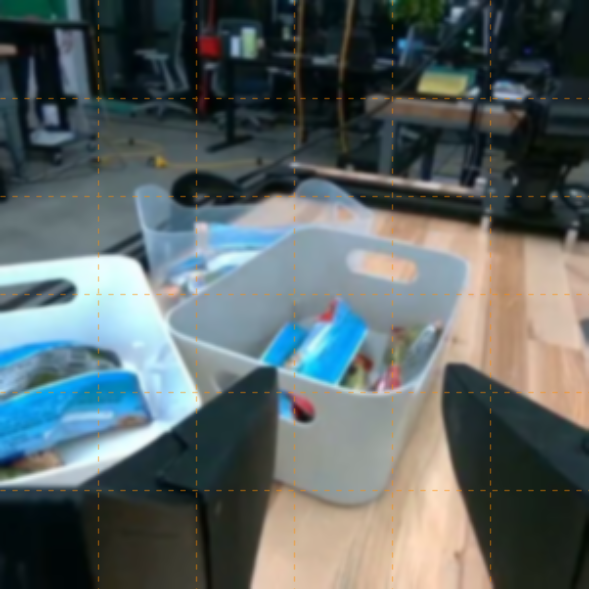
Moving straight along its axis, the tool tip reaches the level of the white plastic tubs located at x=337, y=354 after 8.8 inches.
